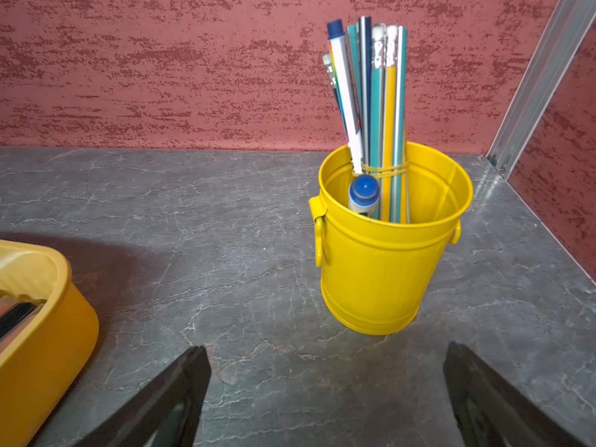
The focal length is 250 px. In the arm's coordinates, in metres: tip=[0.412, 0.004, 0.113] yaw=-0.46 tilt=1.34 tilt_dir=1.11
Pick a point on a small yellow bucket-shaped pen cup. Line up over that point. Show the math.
Small yellow bucket-shaped pen cup: at (381, 270)
Spot straight below the gripper: (326, 435)
Error right in the picture ≈ 0.034 m
Error up in the picture ≈ 0.058 m
Picture right, in the arm's axes = (cos(yaw), sin(yaw)) = (cos(-0.46), sin(-0.46)) = (0.896, -0.444)
Picture up, in the arm's axes = (-sin(yaw), cos(yaw)) = (0.444, 0.896)
Move = error right × picture right + error up × picture up = 0.034 × (0.896, -0.444) + 0.058 × (0.444, 0.896) = (0.056, 0.037) m
Goal = tip + move = (0.412, 0.004) + (0.056, 0.037) = (0.468, 0.041) m
Distance to move = √(0.056² + 0.037²) = 0.067 m
Lined up before moving (within 0.02 m)? 0.067 ≥ 0.02, so no
